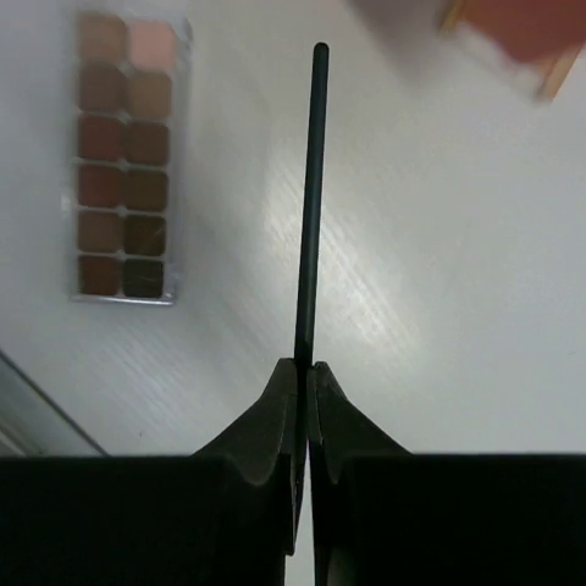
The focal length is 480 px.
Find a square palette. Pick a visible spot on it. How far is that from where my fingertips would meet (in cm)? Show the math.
Where the fingertips would meet: at (302, 368), depth ≈ 14.9 cm
Square palette: at (133, 60), depth ≈ 21.2 cm
Forward = object depth − fingertip depth = 21.2 − 14.9 = 6.3 cm
Right of the fingertips ≈ -7.7 cm
Down from the fingertips ≈ -12.8 cm
Straight-line distance = √(forward² + right² + down²) = √(6.3² + (-7.7)² + (-12.8)²) = 16.2 cm
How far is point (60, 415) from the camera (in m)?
0.24
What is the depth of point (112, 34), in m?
0.21
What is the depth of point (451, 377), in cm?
27.5
